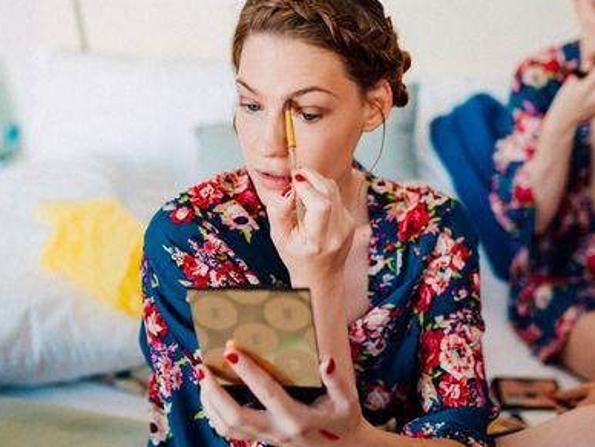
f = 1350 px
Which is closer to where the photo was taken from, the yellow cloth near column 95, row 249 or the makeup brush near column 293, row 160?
Looks like the makeup brush.
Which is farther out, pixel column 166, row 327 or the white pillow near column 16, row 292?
The white pillow near column 16, row 292, I'd say.
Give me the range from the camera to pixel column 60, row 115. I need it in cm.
Somewhere near 307.1 centimeters.
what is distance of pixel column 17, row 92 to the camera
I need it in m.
Around 3.614 meters.
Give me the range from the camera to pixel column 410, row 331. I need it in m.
Maybe 1.979 meters.
